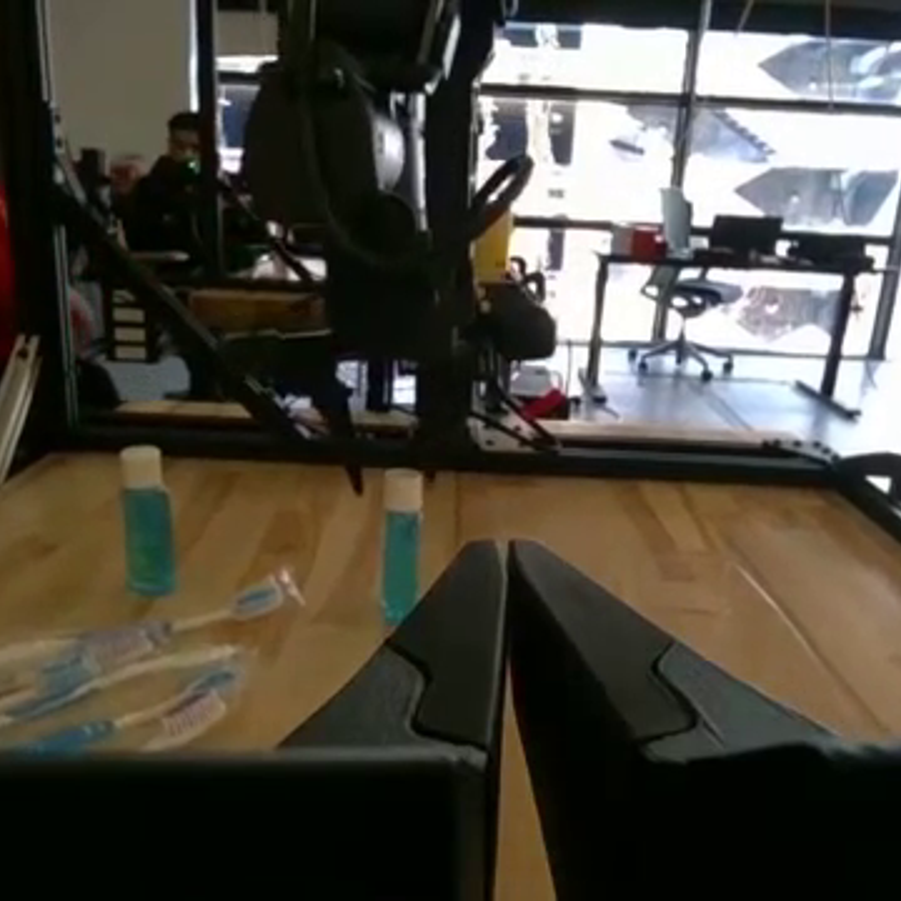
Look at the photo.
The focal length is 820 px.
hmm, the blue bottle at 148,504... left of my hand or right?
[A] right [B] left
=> B
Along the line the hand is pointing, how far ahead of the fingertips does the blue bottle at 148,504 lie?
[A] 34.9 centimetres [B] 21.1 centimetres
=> A
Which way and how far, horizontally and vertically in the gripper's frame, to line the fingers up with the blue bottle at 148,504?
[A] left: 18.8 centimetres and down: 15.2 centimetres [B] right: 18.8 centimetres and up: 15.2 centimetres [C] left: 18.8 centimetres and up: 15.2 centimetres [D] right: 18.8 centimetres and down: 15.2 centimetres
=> A
